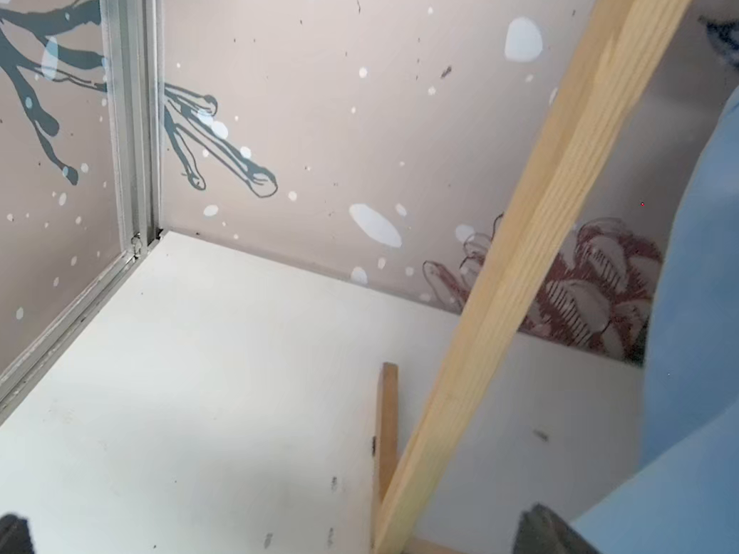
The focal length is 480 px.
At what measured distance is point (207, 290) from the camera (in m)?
0.452

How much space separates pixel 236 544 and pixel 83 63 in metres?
0.387

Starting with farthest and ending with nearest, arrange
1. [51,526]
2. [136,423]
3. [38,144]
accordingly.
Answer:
[38,144] → [136,423] → [51,526]

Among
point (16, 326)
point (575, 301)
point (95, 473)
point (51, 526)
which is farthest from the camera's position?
point (575, 301)

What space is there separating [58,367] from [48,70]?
228 millimetres

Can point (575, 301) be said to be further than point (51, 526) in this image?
Yes

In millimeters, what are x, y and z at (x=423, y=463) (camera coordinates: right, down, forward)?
(22, 81, 239)

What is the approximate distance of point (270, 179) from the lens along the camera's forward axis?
51.2 centimetres

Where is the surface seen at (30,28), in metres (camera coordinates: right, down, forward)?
(-0.255, -0.178, 0.313)

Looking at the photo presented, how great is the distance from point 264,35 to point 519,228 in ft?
1.200

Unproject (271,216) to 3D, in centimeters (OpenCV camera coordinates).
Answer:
(-11.4, -6.4, 53.2)

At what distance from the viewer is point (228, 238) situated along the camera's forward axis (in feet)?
1.805

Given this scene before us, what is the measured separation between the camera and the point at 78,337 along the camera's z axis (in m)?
0.376

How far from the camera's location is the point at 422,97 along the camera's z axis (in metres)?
0.463

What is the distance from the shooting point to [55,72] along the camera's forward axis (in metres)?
0.349

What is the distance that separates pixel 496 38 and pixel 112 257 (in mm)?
440

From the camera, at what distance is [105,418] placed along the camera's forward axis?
1.062ft

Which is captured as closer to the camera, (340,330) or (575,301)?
(340,330)

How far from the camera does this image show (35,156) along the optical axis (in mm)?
350

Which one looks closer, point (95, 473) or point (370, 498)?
point (95, 473)

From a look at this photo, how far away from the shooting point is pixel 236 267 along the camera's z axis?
0.490 meters

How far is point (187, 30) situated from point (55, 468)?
382mm

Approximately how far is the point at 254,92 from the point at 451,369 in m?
0.362
